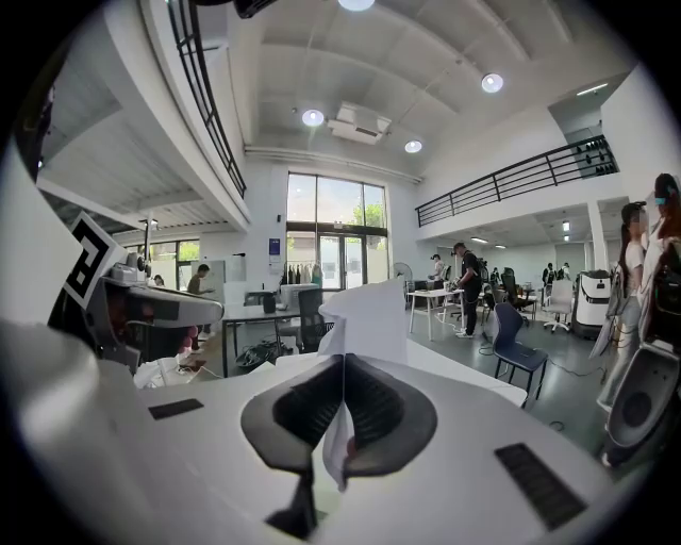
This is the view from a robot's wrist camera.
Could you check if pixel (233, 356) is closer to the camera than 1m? No
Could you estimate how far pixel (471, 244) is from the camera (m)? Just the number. 5.63
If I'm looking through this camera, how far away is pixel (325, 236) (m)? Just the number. 5.20
